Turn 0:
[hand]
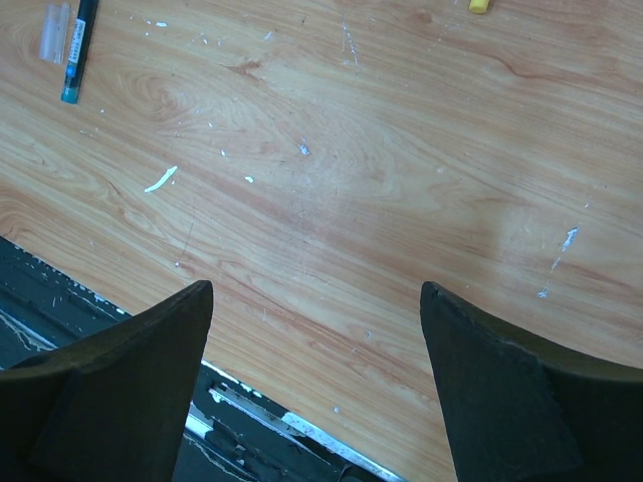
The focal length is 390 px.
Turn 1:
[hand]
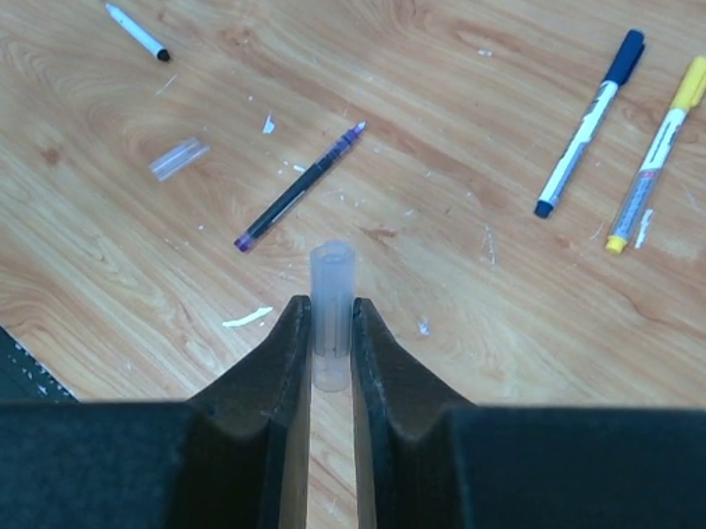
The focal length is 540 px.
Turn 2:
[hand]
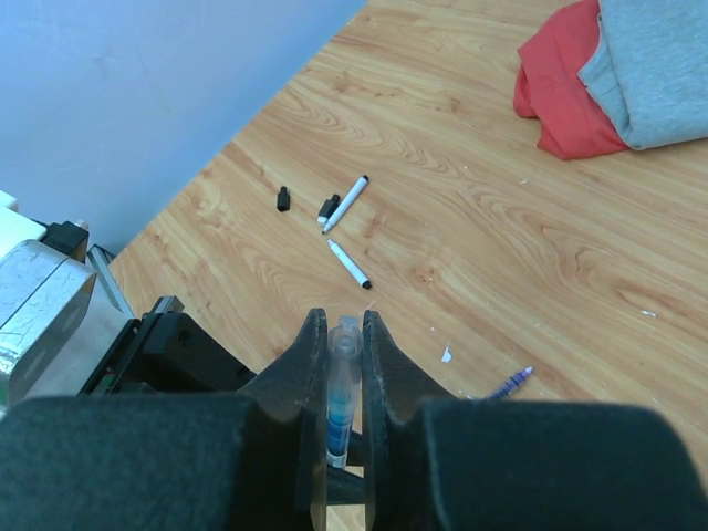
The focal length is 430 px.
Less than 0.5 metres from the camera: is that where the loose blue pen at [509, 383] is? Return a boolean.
true
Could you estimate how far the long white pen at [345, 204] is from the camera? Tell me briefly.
It's about 0.499 metres away.
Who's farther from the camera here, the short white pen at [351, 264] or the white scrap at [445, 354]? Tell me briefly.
That's the short white pen.
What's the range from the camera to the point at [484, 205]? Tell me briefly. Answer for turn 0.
Looks like 0.216 metres.
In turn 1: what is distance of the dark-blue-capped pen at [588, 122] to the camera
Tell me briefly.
The dark-blue-capped pen at [588, 122] sits about 0.337 metres away.
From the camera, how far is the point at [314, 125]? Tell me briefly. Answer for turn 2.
Its depth is about 0.601 metres.
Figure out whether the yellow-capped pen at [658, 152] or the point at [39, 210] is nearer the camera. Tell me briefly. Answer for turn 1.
The nearer one is the yellow-capped pen at [658, 152].
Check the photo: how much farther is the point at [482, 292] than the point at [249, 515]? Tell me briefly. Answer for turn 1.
0.274 metres.
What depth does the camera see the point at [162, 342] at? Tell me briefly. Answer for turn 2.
0.171 metres, roughly.
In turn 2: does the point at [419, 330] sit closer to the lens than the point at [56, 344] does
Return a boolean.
false
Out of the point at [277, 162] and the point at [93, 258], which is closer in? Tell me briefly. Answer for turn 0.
Looks like the point at [277, 162].
